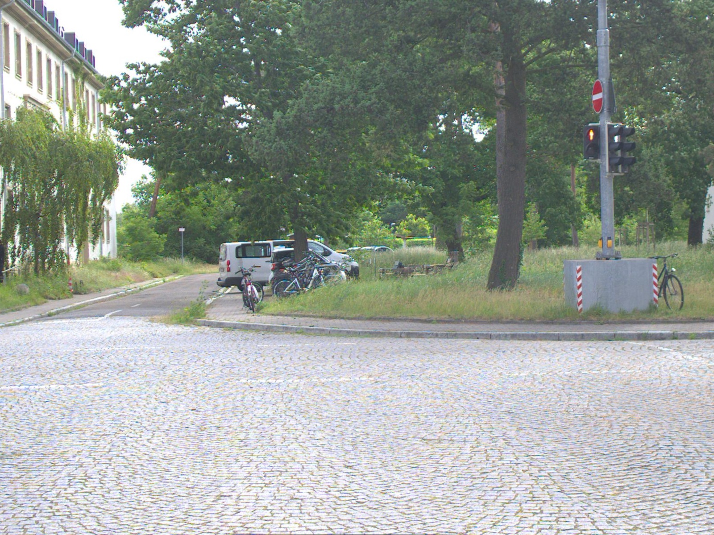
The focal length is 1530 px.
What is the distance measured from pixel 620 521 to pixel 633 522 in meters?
0.08

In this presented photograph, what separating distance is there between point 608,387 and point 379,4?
19.6 meters

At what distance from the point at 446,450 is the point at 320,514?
2.71 metres

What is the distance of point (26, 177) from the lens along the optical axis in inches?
2313

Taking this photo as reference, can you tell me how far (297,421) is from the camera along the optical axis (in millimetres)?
13258

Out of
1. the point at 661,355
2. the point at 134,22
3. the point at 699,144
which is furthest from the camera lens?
the point at 699,144

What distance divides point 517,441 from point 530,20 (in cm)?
1979

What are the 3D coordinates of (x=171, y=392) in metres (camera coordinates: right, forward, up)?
(-1.95, 16.08, -1.31)

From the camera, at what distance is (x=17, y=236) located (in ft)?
201

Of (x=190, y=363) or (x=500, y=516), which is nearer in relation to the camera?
(x=500, y=516)

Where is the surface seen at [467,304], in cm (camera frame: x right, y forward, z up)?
(211, 2928, -70)

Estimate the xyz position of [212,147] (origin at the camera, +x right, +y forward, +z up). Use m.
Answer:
(-4.37, 46.18, 3.60)

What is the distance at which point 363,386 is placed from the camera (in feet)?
54.2

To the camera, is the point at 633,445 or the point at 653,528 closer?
the point at 653,528

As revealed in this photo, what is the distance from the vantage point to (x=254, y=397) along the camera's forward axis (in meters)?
15.5

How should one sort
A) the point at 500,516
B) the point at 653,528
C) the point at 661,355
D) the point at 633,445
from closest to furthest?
the point at 653,528 → the point at 500,516 → the point at 633,445 → the point at 661,355

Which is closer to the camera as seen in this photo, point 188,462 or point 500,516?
point 500,516

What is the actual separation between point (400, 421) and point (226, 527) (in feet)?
16.6

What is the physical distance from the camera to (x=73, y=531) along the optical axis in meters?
8.29

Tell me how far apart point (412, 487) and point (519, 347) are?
12.0 m

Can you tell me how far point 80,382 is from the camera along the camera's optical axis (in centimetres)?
1744

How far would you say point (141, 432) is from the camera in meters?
12.7

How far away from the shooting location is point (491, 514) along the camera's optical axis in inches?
339
